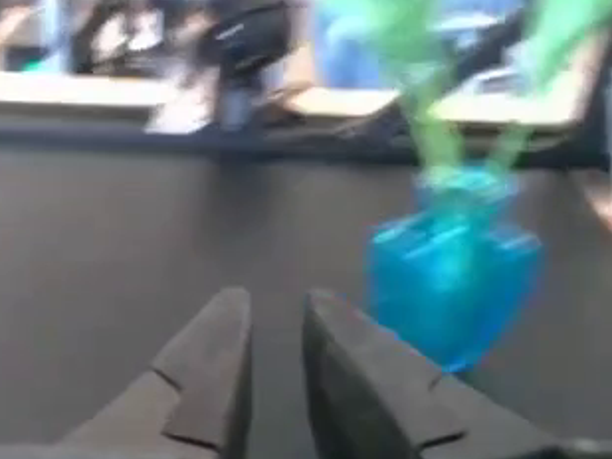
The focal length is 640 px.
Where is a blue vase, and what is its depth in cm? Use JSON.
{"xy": [456, 274], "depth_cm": 34.2}
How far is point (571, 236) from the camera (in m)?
0.54
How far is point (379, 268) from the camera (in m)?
0.38
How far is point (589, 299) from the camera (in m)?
0.47
